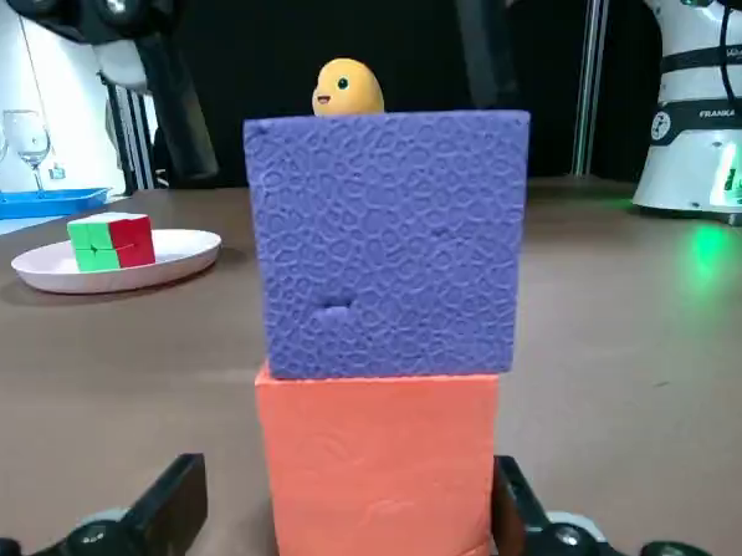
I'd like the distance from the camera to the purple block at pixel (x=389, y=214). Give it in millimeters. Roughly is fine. 105 millimeters from the camera.
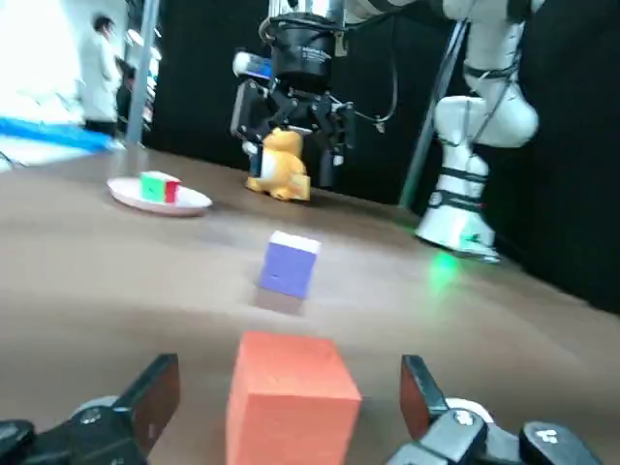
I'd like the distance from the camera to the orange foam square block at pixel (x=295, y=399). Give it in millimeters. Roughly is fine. 190 millimeters from the camera.
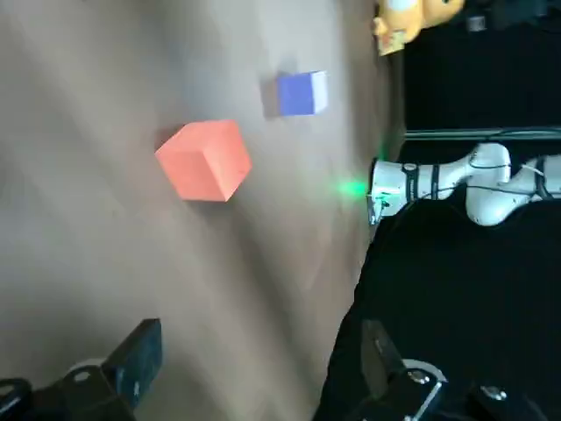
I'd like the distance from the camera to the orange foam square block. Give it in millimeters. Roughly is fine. 315 millimeters from the camera.
